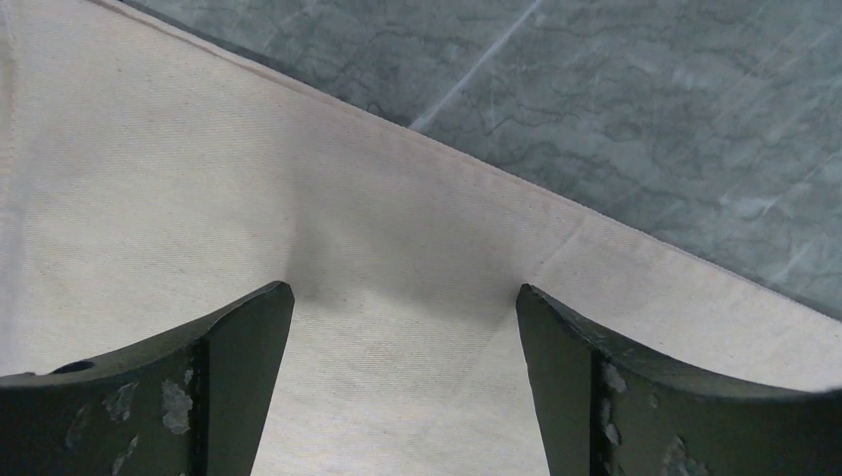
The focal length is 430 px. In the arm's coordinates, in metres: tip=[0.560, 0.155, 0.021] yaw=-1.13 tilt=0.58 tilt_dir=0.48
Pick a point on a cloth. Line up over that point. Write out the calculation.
Cloth: at (206, 182)
Going straight down, the gripper lands at: (402, 288)
Gap right in the picture ≈ -0.066 m
Gap up in the picture ≈ 0.037 m
Picture right, in the arm's axes = (cos(yaw), sin(yaw)) = (cos(-1.13), sin(-1.13)) = (0.427, -0.904)
Picture up, in the arm's axes = (-sin(yaw), cos(yaw)) = (0.904, 0.427)
Move = gap right · picture right + gap up · picture up = -0.066 · (0.427, -0.904) + 0.037 · (0.904, 0.427) = (0.005, 0.075) m
Target = tip + move = (0.560, 0.155) + (0.005, 0.075) = (0.565, 0.230) m
Distance to move = √(0.005² + 0.075²) = 0.075 m
Lined up before the move (within 0.02 m)? 0.075 ≥ 0.02, so no
